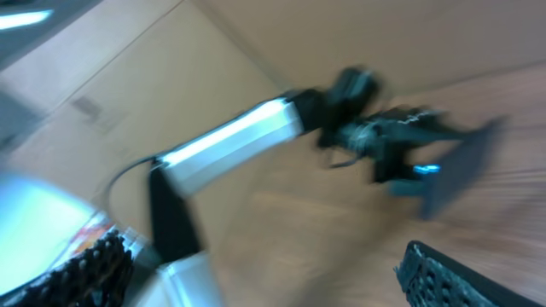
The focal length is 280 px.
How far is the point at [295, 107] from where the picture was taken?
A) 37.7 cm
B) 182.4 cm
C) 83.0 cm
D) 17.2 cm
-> A
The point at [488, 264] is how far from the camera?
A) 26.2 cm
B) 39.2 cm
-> B
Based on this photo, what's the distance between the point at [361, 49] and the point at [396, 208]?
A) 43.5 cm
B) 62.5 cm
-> A
